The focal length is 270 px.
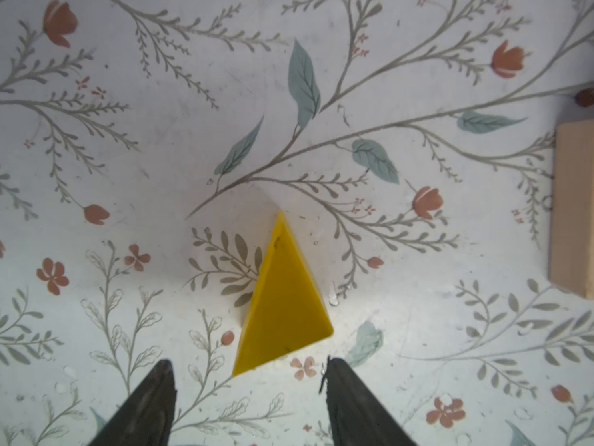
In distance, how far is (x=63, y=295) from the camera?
0.386ft

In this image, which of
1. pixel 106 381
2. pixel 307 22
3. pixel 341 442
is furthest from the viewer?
pixel 106 381

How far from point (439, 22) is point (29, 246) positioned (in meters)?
0.20

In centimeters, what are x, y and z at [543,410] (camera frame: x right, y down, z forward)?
(10.8, 7.8, 14.1)

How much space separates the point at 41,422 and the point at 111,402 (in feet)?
0.15

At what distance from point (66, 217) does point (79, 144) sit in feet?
0.11

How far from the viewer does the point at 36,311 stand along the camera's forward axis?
11.8cm

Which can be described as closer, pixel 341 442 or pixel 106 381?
pixel 341 442

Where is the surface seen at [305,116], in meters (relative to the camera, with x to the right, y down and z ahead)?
(0.002, -0.040, 0.110)

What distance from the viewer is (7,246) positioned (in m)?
0.11

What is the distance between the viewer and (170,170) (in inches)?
4.33

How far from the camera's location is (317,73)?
107 mm

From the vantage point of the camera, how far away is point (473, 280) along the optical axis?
12.7 cm

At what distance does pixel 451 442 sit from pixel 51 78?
23.9 centimetres

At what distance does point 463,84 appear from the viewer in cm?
11.2

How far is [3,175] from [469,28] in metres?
0.20

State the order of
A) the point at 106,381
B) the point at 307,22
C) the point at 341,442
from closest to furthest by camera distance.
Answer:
the point at 341,442 < the point at 307,22 < the point at 106,381

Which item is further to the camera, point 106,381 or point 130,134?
point 106,381

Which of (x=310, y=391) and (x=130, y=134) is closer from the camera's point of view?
(x=130, y=134)

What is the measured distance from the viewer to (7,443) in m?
0.13

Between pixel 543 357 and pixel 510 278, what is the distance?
1.50 inches

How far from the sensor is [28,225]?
4.33 inches

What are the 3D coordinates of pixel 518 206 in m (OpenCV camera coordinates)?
(0.086, -0.006, 0.122)
